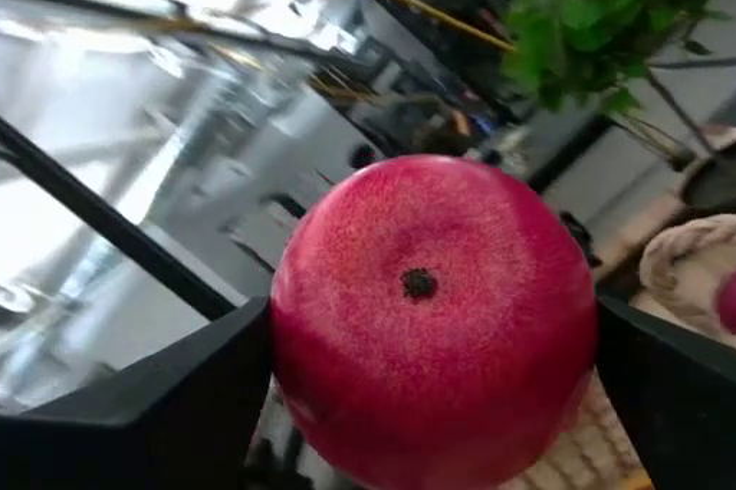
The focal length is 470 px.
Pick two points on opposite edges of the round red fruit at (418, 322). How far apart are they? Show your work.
True span ≈ 6.6 cm
Opposite edges: (272, 322), (595, 322)
Span in pixels = 595 - 272 = 323 px
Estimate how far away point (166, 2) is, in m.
2.109
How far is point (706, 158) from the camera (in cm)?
60.4
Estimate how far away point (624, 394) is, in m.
0.093
